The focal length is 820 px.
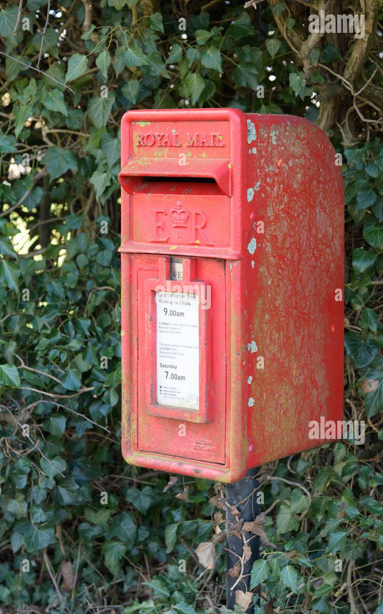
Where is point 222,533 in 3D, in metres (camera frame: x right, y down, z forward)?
(0.10, 0.73, 2.65)

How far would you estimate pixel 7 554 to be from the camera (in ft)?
12.1

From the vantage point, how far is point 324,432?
2555 millimetres

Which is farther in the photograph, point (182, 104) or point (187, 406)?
point (182, 104)

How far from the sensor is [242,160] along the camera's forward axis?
2121 mm

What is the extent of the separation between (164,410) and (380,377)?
2.71ft

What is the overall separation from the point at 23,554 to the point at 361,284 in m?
1.87

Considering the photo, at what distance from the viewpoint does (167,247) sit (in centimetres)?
227

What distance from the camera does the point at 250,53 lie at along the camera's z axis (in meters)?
2.94

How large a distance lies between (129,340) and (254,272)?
1.49 feet

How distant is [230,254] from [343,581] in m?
1.42

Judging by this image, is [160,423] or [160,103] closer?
[160,423]

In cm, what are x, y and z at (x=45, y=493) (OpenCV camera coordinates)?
(-56, 71, 312)

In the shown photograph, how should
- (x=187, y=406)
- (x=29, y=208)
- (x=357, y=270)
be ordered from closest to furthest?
(x=187, y=406)
(x=357, y=270)
(x=29, y=208)

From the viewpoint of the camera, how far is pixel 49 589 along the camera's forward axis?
3.43 metres

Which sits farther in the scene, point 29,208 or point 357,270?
point 29,208

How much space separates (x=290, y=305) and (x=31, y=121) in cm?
171

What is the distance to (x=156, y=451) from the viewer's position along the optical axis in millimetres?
2389

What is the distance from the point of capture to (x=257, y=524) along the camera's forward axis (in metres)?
2.51

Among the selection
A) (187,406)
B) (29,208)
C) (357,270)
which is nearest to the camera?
(187,406)

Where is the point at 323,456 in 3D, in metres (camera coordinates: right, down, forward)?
(0.49, 0.56, 3.06)

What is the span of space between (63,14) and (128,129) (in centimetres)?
123

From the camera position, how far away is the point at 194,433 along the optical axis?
2306mm
